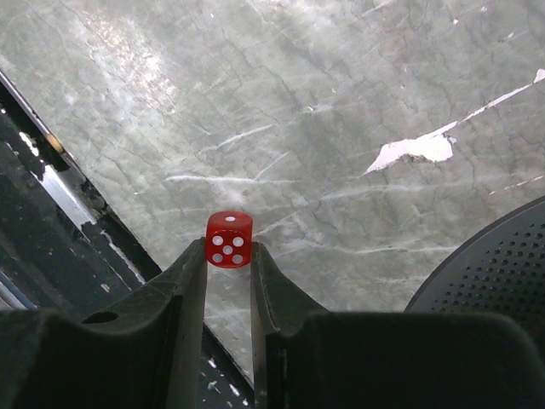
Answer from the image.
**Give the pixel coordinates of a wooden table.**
not found

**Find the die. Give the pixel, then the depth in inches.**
(230, 239), 5.7 in

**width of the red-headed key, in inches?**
not in this picture

